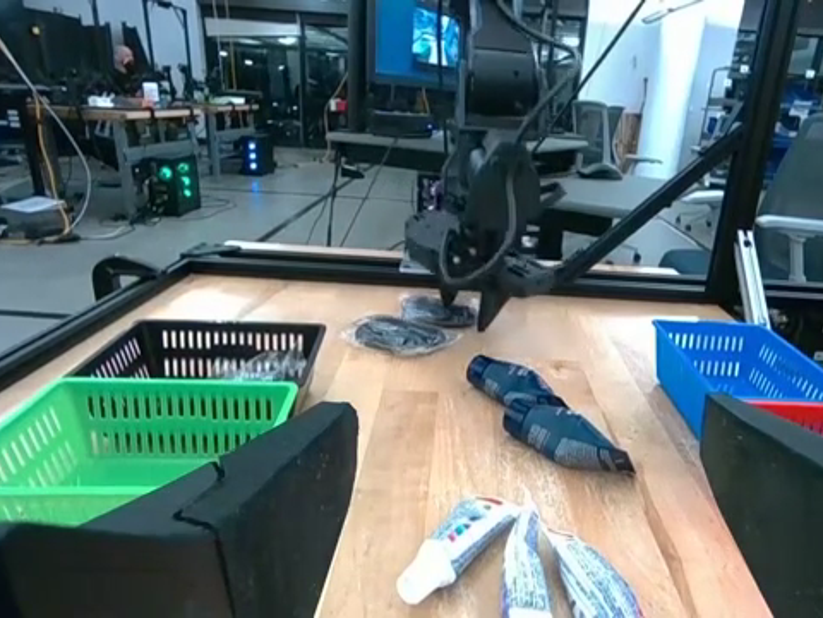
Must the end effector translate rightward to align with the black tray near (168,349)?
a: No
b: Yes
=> a
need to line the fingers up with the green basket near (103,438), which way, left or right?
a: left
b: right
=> a
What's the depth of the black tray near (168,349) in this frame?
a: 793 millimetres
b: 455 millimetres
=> b
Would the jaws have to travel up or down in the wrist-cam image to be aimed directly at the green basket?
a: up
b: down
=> b
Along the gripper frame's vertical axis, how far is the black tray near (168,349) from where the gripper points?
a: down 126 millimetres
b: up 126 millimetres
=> a
